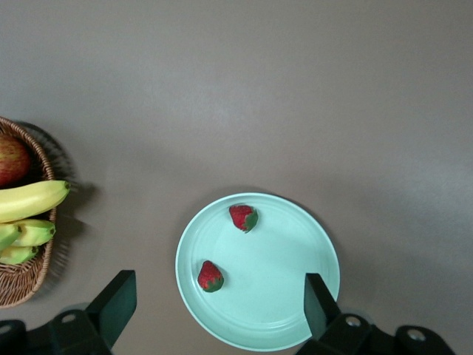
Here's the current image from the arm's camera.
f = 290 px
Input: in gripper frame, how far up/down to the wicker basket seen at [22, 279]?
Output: Down: 110 mm.
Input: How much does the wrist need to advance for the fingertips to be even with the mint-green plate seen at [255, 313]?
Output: About 194 mm.
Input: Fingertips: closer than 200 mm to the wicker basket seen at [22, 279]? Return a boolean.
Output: False
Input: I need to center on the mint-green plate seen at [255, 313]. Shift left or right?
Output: Right.
